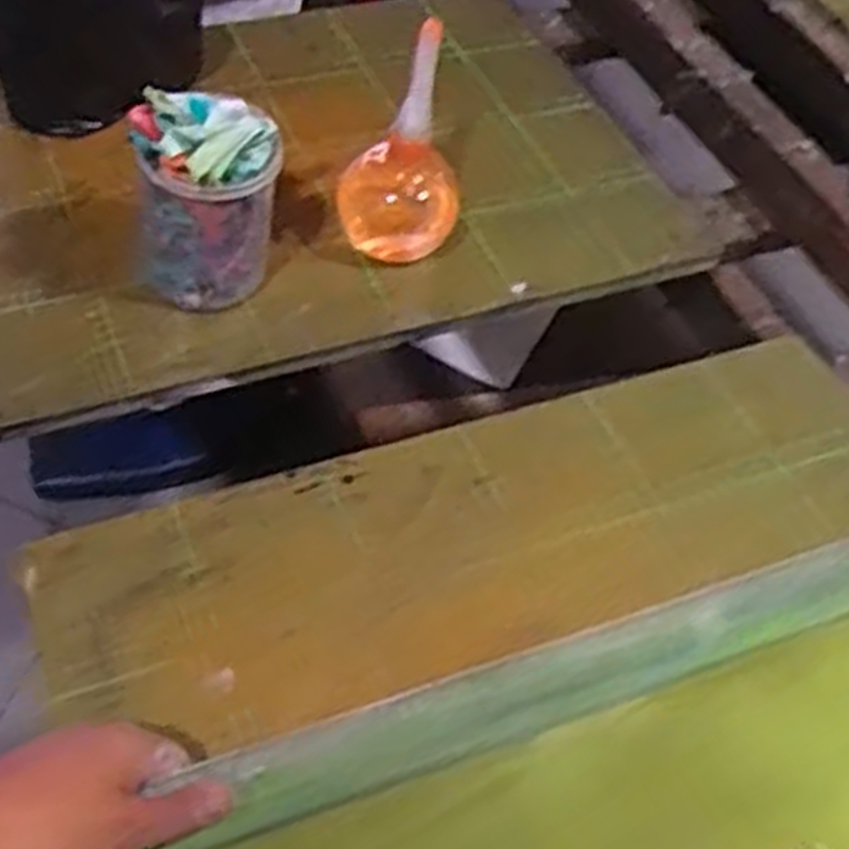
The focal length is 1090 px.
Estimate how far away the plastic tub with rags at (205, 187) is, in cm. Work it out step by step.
Opposite edges: (205, 92), (205, 311)
Real span ≈ 15.3 cm
Span in pixels = 311 − 92 = 219 px
Distance from the camera = focal length × real span / span in pixels = 1090 × 15.3 / 219 = 76.2 cm
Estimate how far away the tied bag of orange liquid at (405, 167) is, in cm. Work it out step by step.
Opposite edges: (419, 27), (441, 247)
Real span ≈ 16.3 cm
Span in pixels = √((441 − 419)² + (247 − 27)²) = 221 px
Distance from the camera = focal length × real span / span in pixels = 1090 × 16.3 / 221 = 80.4 cm
